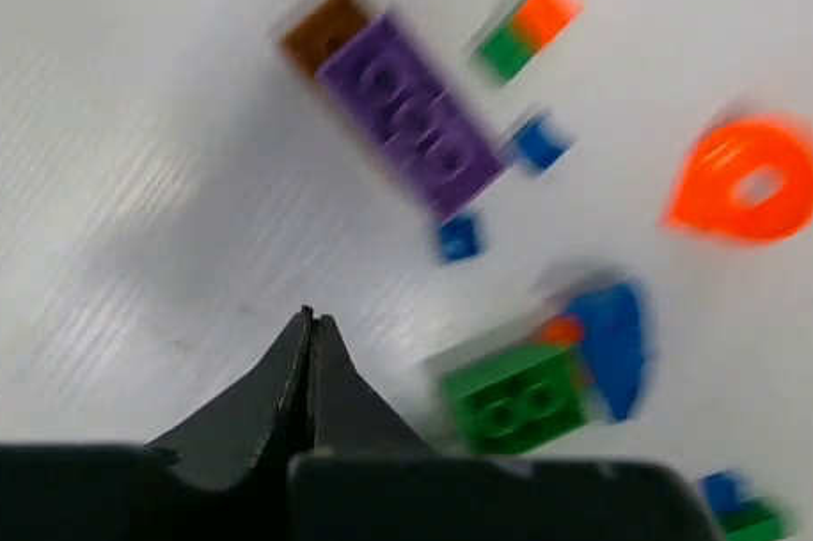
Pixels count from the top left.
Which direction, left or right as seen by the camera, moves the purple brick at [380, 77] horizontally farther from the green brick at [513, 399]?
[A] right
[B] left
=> B
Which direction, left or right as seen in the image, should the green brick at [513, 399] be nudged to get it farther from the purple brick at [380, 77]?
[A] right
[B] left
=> A
